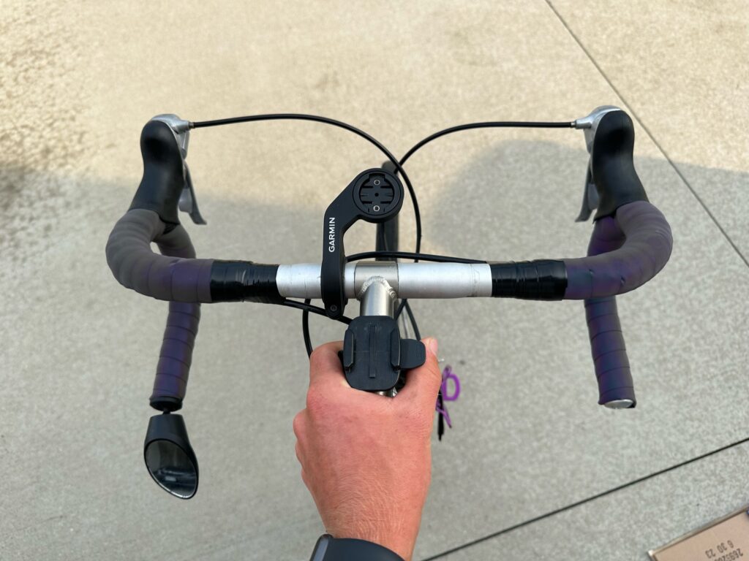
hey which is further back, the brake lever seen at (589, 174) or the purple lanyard the purple lanyard
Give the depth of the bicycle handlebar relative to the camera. 445 millimetres
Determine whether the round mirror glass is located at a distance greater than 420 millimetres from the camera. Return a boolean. true
